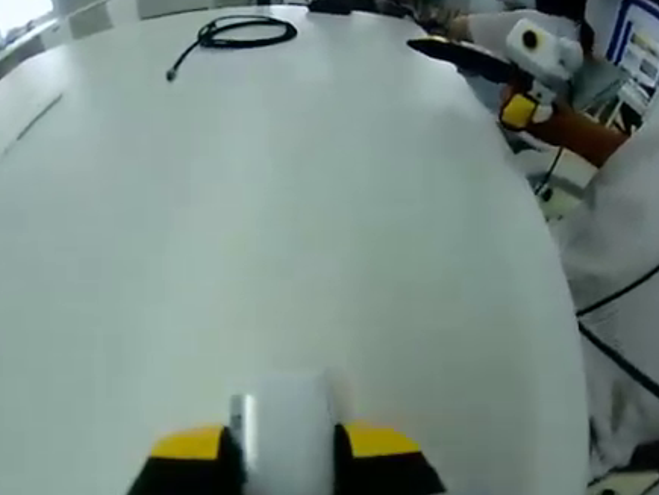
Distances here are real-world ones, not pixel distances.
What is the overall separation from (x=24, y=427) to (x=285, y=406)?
0.510 ft

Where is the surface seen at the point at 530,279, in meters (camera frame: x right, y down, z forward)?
(0.138, 0.017, 0.185)

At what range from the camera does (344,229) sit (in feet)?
0.622

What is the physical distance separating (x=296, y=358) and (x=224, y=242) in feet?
0.256

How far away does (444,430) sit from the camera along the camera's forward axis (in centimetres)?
12.7

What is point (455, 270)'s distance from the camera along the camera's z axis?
0.596 feet

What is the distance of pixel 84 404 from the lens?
109 mm

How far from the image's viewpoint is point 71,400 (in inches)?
4.27

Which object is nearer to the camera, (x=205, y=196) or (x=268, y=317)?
(x=268, y=317)

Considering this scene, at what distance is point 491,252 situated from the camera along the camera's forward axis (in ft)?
0.636

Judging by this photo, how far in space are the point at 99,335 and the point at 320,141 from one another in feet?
0.667

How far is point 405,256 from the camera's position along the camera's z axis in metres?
0.183

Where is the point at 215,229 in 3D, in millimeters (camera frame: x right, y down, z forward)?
(-67, -12, 180)

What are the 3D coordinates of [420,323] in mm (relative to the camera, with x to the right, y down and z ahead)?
(48, 38, 159)

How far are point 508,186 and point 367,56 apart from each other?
265 millimetres

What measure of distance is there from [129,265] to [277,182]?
0.357ft

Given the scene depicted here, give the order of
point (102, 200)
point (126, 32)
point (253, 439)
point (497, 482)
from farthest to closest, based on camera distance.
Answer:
1. point (126, 32)
2. point (102, 200)
3. point (497, 482)
4. point (253, 439)

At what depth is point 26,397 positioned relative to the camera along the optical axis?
3.96 inches

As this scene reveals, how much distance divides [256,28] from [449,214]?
18.43 inches

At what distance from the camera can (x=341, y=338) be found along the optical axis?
0.150 m

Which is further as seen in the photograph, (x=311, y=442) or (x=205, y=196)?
(x=205, y=196)

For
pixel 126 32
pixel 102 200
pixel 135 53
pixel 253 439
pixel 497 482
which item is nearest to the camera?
pixel 253 439

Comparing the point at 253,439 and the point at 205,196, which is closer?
the point at 253,439
